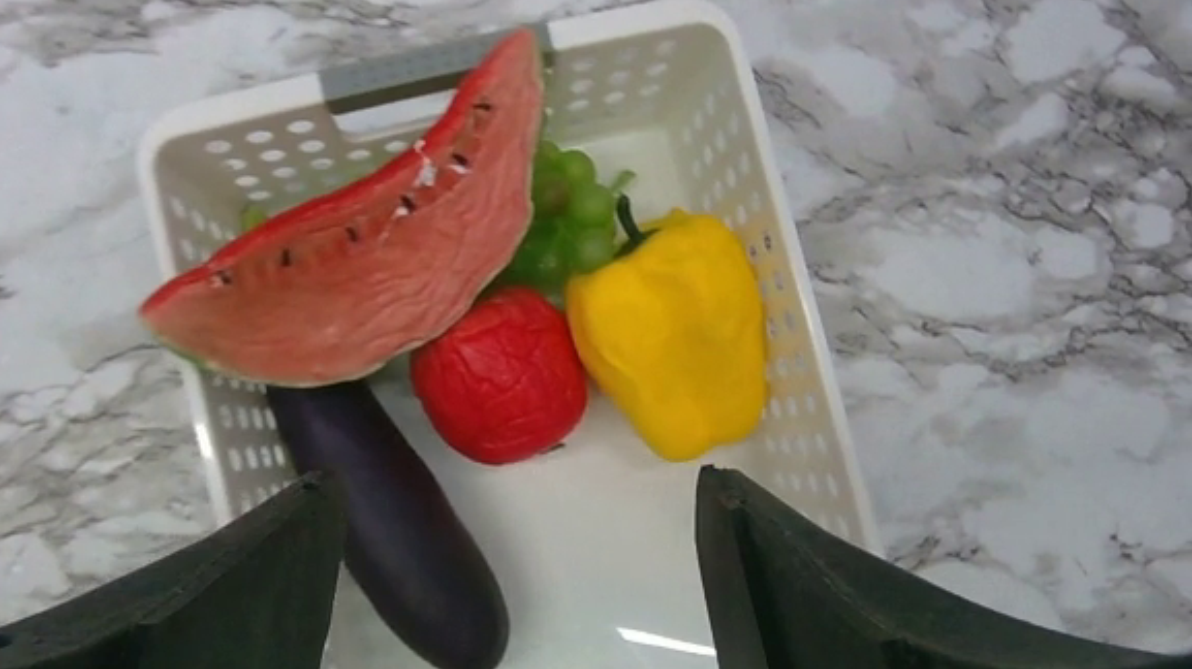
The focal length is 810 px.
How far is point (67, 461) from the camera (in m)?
0.337
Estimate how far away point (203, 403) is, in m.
0.260
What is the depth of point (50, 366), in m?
0.339
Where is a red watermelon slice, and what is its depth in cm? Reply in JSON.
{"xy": [370, 267], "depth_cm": 26.5}
